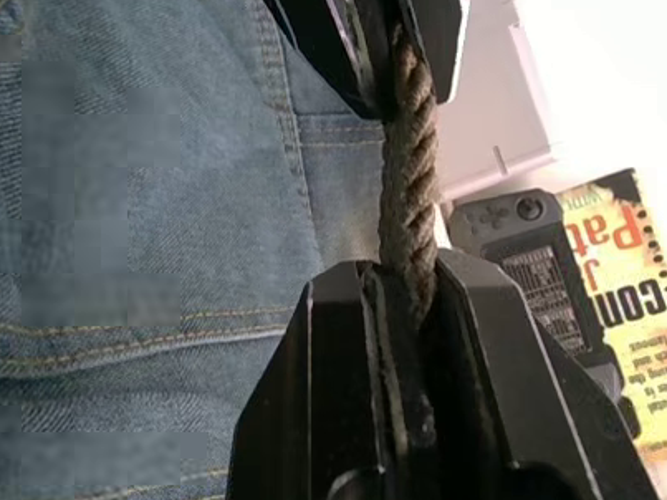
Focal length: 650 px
The distance from the camera to the spot at (x=62, y=431) exceeds that to the spot at (x=343, y=326) by 5.7 cm.
From the viewpoint of this photo, the strap located at (x=406, y=184) is 8.4 cm away.
The camera depth at the spot at (x=139, y=484) is 13.7 cm.
